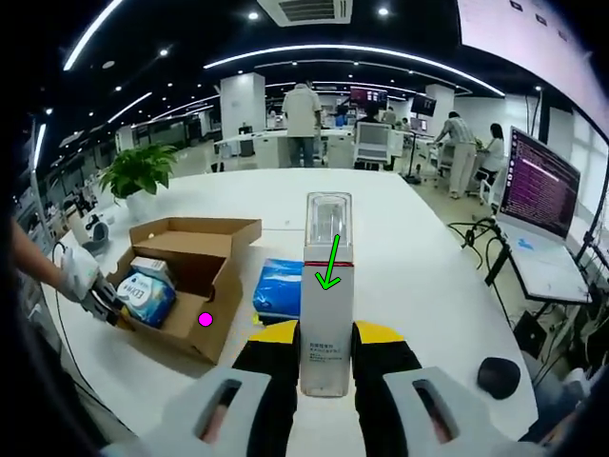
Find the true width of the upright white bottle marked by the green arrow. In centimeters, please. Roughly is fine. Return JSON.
{"value_cm": 3}
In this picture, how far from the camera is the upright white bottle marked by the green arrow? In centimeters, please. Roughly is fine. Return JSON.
{"value_cm": 10}
